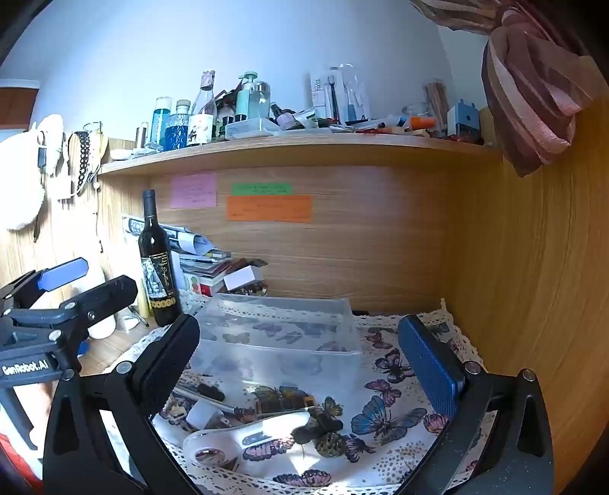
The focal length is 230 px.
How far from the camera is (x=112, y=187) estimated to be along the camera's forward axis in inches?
16.74

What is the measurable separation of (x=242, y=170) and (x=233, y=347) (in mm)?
401

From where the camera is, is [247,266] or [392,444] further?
[247,266]

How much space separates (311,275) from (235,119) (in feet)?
1.26

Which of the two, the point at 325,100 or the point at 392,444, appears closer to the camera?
the point at 392,444

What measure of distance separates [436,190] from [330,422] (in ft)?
1.60

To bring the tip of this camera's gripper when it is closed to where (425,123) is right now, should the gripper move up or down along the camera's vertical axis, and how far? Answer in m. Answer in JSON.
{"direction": "up", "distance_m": 0.228}

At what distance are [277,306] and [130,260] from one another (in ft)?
1.21

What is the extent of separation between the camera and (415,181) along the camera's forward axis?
45.4cm

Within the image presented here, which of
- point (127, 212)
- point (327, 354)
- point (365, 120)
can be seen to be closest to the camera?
point (327, 354)

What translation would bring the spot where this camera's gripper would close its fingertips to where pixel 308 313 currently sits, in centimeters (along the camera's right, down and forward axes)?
(2.0, 9.4, 36.2)

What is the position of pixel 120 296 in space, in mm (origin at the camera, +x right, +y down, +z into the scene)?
(-101, 25, 103)

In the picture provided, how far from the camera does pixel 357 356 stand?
271 millimetres

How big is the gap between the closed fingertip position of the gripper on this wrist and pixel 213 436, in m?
0.18

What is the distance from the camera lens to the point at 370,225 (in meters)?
0.50

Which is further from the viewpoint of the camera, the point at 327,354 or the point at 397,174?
the point at 397,174

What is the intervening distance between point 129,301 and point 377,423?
0.29 meters

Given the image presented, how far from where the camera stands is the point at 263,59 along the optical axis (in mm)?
457

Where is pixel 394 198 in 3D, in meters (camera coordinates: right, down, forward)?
(0.208, -0.118, 0.474)

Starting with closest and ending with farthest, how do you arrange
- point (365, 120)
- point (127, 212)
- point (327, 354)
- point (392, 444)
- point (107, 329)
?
point (392, 444) < point (327, 354) < point (365, 120) < point (107, 329) < point (127, 212)

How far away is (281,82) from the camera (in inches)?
18.48

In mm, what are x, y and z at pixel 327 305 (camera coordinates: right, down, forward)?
(52, 98, 425)

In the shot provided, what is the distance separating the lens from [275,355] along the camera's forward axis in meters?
0.28

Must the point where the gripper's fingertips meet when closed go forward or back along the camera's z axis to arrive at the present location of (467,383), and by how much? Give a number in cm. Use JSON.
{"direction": "back", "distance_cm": 7.7}

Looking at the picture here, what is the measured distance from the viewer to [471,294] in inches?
12.88

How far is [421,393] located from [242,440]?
9.47 inches

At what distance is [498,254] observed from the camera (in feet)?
0.84
